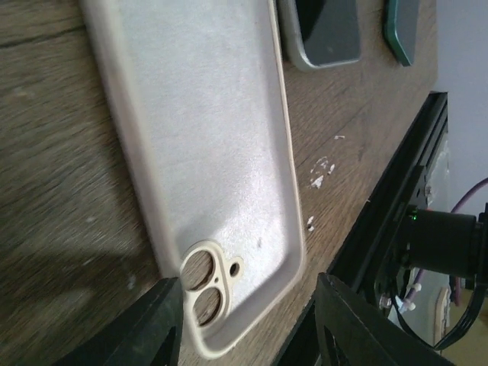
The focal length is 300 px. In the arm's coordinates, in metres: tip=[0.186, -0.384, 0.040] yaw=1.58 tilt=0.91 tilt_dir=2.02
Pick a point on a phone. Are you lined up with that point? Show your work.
Phone: pixel (319, 28)
Where the gripper would land if lowered vertically: (186, 270)
Error right in the image ≈ 0.082 m
Error up in the image ≈ 0.112 m
Image right, in the arm's axes = (cos(yaw), sin(yaw)) = (cos(1.58), sin(1.58)) = (-0.009, 1.000)
Image up, in the arm's axes = (-sin(yaw), cos(yaw)) = (-1.000, -0.009)
Move = error right * image right + error up * image up = 0.082 * (-0.009, 1.000) + 0.112 * (-1.000, -0.009) = (-0.113, 0.081) m
Target = tip + move = (0.186, -0.384) + (-0.113, 0.081) = (0.073, -0.303) m
Distance to move = sqrt((-0.113)^2 + 0.081^2) = 0.139 m
Lined up (within 0.02 m)? 0.139 >= 0.02, so no
